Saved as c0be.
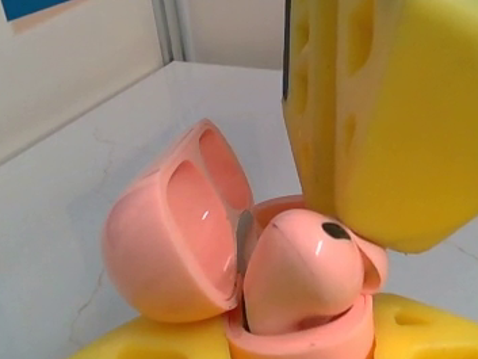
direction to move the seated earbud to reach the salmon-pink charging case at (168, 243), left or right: left
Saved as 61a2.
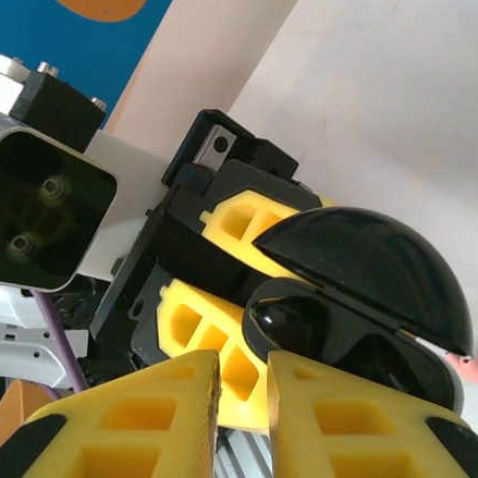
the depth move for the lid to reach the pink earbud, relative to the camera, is farther
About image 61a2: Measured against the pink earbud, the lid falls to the left in the image.
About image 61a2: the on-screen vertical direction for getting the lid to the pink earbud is down
